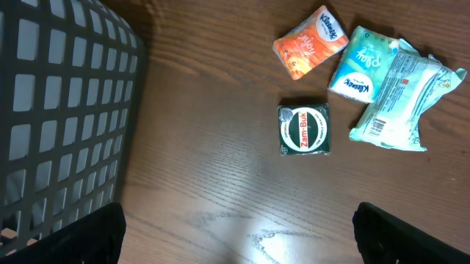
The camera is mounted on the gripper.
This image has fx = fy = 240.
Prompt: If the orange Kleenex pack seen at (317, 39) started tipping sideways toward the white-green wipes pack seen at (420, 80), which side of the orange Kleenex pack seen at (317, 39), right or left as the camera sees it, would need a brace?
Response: right

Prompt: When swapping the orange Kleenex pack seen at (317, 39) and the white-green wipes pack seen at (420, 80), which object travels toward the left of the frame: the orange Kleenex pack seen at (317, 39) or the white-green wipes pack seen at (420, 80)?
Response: the white-green wipes pack

